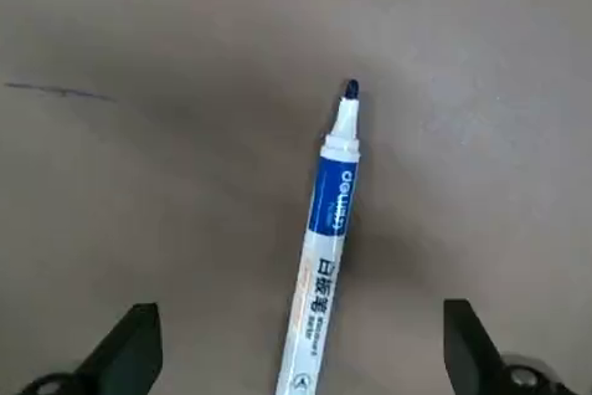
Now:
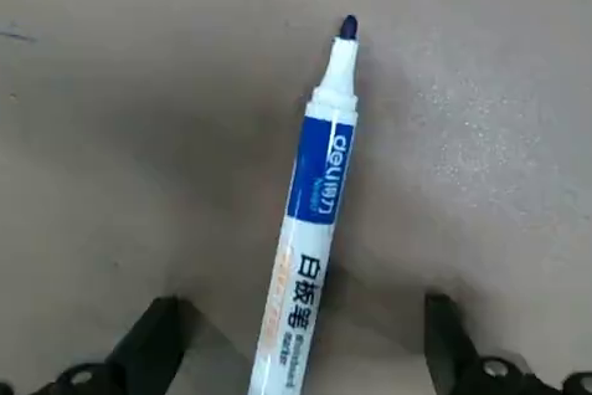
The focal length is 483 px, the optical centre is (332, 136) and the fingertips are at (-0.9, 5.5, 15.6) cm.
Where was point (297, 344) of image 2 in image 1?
[318, 324]
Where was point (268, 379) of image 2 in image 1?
[297, 349]
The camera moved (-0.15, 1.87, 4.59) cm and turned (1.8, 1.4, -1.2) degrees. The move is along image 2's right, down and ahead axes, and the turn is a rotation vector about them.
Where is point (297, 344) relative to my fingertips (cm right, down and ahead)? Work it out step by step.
Match in image 1: (318, 324)
Lens distortion: small
Without the rotation = (318, 324) rotated by (-1.8, -1.4, 1.2) degrees = (302, 341)
Parallax in x = 302 - 297 = 5 px, too small to triangulate
Depth by eye: about 13.6 cm
Right of the camera = (x - centre x) * depth / focal length = (297 - 332) * 13.6 / 483 = -1.0 cm
Down from the camera = (y - centre y) * depth / focal length = (344 - 136) * 13.6 / 483 = 5.9 cm
From the fingertips = (right, down, depth) - fingertips = (-1.0, 5.9, 13.6) - (-0.9, 5.5, 15.6) = (-0.1, 0.4, -2.0) cm
Is that point where the fingertips would close? yes
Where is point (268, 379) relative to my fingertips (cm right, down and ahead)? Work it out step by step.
Match in image 1: (297, 349)
Lens distortion: small, but the parallax is too slight for a reliable depth
Depth by eye: about 13.7 cm
Right of the camera = (x - centre x) * depth / focal length = (268 - 332) * 13.7 / 483 = -1.8 cm
Down from the camera = (y - centre y) * depth / focal length = (379 - 136) * 13.7 / 483 = 6.9 cm
From the fingertips = (right, down, depth) - fingertips = (-1.8, 6.9, 13.7) - (-0.9, 5.5, 15.6) = (-0.9, 1.4, -1.9) cm
Is that point where the fingertips would close? maybe
